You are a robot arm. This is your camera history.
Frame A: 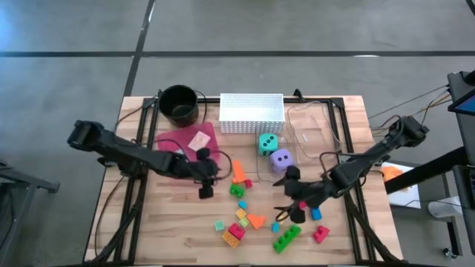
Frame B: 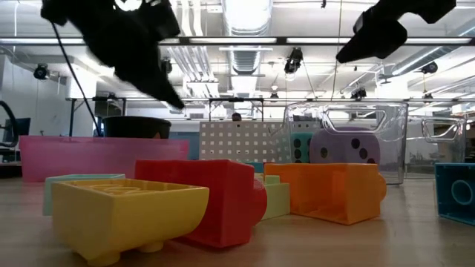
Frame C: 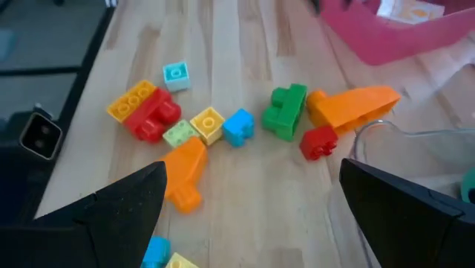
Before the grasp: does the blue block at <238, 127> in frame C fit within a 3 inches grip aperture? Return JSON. {"value": true}
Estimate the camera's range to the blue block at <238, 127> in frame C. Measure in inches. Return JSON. {"value_in": 10.5}
